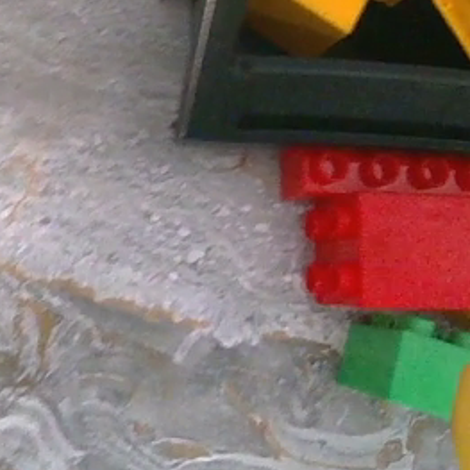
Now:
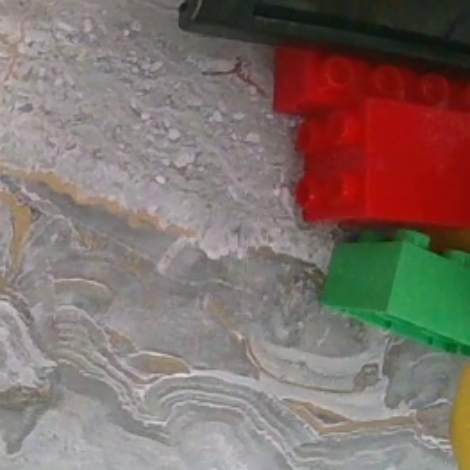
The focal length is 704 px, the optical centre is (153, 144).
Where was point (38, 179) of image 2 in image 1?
[59, 285]
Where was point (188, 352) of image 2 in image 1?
[208, 437]
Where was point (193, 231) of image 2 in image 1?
[207, 322]
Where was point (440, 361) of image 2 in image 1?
hidden
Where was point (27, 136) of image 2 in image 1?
[47, 247]
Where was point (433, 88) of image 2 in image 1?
[434, 170]
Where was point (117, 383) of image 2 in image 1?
[141, 469]
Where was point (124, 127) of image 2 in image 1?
[136, 230]
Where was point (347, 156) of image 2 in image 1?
[345, 247]
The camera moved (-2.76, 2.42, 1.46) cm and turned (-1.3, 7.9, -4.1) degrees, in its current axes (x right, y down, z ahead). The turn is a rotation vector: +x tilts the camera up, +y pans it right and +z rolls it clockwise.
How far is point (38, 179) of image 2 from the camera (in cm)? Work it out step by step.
In image 1: (59, 285)
Lens distortion: small
Corrected for the turn = (59, 285) rotated by (1.3, -7.9, 4.1) degrees = (-51, 262)
Parallax in x = -51 - 38 = -89 px
Pixels from centre = -51 - 153 = -204 px
Depth = (focal length · move right - pixels from centre · move ahead) / parallax = (704 · (-2.76) - (-204) · 1.46) / (-89) = (-1943.04 - (-297.84)) / (-89) = -1645.2 / (-89) = 18.5 cm
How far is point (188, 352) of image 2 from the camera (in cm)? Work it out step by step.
In image 1: (208, 437)
Lens distortion: small
Corrected for the turn = (208, 437) rotated by (1.3, -7.9, 4.1) degrees = (90, 418)
Parallax in x = 90 - 188 = -98 px
Pixels from centre = 90 - 153 = -63 px
Depth = (focal length · move right - pixels from centre · move ahead) / parallax = (704 · (-2.76) - (-63) · 1.46) / (-98) = (-1943.04 - (-91.98)) / (-98) = -1851.06 / (-98) = 18.9 cm
